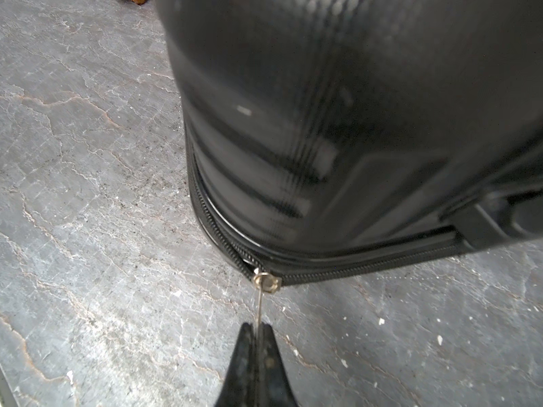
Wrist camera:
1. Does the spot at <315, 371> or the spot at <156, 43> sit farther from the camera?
spot at <156, 43>
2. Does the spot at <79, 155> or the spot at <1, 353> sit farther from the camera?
spot at <79, 155>
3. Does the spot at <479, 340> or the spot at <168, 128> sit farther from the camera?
spot at <168, 128>
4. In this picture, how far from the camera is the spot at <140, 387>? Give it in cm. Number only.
16.9
